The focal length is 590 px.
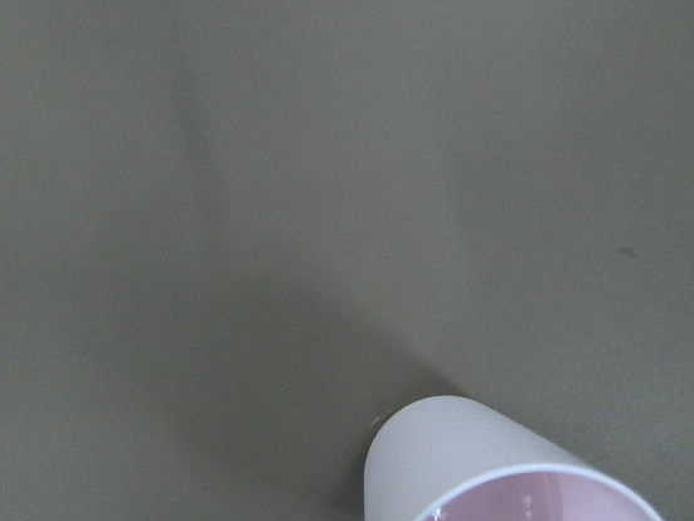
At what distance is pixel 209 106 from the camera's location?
206 millimetres

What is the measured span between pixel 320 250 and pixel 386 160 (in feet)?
0.132

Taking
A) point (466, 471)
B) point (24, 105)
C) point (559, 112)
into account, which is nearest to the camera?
point (466, 471)

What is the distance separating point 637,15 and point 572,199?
0.241 ft

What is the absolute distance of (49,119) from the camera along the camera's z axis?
0.656ft

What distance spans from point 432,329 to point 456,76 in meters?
0.093

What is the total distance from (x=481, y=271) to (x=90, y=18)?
0.165 metres

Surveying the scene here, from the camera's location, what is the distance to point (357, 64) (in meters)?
0.211

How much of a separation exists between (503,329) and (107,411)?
147mm

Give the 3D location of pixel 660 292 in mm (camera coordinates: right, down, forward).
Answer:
(121, 12, 228)

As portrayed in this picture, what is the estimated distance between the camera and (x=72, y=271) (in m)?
0.203

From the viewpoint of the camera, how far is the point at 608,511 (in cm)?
20.9

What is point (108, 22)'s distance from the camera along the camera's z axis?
201 millimetres

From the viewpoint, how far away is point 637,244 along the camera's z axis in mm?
226

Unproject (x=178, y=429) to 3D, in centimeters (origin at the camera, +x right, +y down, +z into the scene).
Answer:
(-6.1, 6.1, 20.9)

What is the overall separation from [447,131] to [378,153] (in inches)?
1.06

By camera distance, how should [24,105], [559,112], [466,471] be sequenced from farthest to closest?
1. [559,112]
2. [24,105]
3. [466,471]

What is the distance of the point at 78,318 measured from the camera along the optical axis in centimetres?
20.4

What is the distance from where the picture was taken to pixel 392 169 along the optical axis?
214mm

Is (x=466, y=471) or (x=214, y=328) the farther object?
(x=214, y=328)

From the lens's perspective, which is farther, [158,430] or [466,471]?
[158,430]

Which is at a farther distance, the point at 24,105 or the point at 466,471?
the point at 24,105

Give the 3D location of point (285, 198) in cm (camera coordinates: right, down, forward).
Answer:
(-2.2, -2.2, 21.0)
